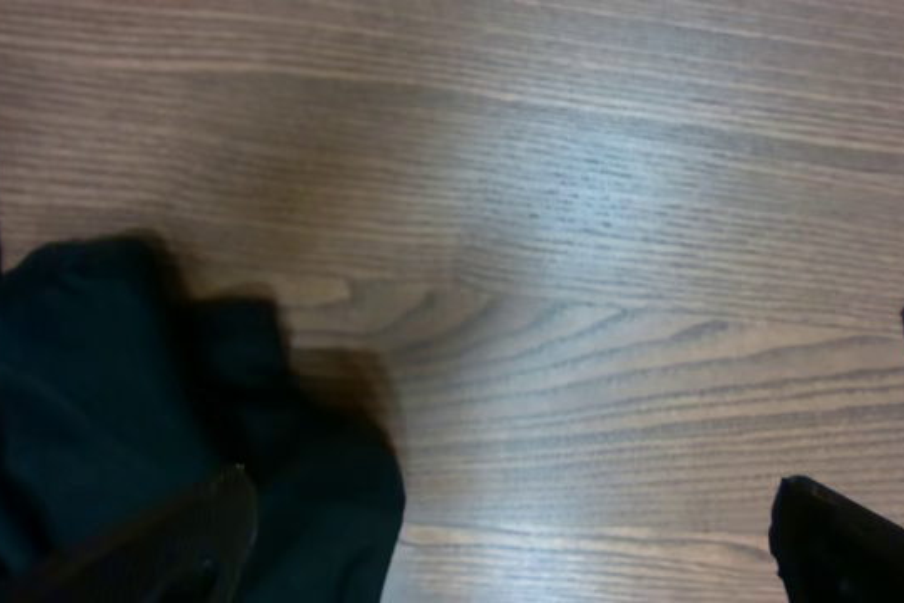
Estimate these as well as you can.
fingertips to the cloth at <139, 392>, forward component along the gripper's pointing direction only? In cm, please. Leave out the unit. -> 11.3
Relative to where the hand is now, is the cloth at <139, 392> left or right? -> left
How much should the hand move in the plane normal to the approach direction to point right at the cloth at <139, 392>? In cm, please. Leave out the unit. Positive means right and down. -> (-15.5, 6.0)
